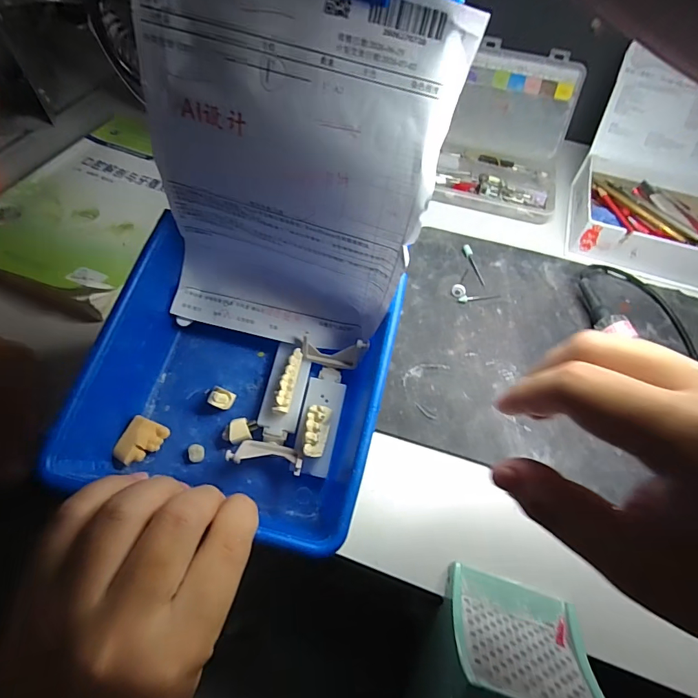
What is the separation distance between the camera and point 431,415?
1.062ft

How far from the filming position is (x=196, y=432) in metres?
0.270

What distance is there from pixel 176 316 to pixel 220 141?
12.3 centimetres

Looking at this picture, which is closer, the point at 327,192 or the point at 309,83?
the point at 309,83

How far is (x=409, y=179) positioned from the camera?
0.189 metres

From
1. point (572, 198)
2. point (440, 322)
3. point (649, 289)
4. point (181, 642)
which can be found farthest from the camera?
point (572, 198)

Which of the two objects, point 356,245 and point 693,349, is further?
point 693,349

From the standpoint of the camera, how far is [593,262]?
16.83 inches

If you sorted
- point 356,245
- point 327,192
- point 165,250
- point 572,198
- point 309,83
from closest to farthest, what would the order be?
point 309,83 < point 327,192 < point 356,245 < point 165,250 < point 572,198

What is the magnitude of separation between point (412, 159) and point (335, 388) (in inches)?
5.95

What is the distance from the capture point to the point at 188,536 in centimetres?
16.5

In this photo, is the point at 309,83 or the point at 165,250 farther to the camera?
the point at 165,250

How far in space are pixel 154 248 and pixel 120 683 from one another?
8.19 inches

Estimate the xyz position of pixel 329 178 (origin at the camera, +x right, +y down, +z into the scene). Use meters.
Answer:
(-0.009, -0.082, 0.197)

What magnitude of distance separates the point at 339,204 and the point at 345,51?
62 mm

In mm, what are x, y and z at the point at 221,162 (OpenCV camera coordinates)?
(-65, -95, 211)

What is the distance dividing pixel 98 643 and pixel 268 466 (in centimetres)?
13.2

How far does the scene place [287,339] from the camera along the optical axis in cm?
28.0

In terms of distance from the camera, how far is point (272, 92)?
184 millimetres

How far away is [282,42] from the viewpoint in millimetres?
175

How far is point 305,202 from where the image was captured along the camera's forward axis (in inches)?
8.35

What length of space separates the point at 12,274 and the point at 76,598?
321 mm

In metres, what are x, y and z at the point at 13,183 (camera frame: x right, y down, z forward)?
(-0.350, -0.172, 0.429)
